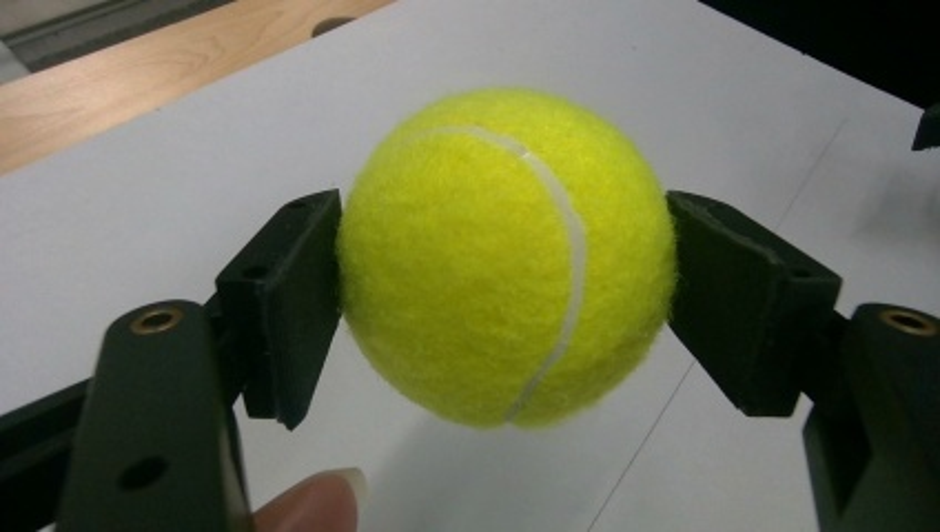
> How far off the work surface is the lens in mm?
193
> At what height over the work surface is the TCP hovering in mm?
107
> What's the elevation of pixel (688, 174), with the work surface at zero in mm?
0
